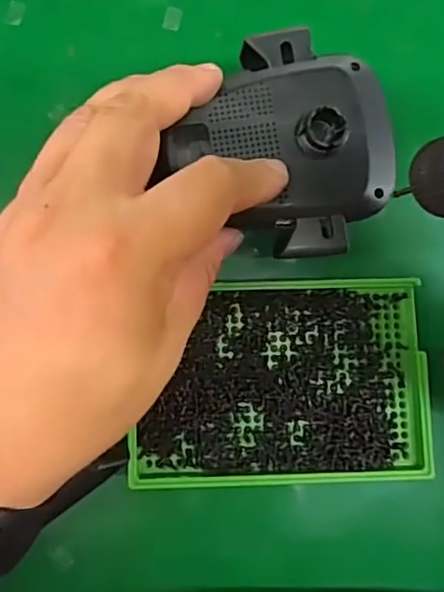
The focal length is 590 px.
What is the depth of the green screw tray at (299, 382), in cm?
27.9
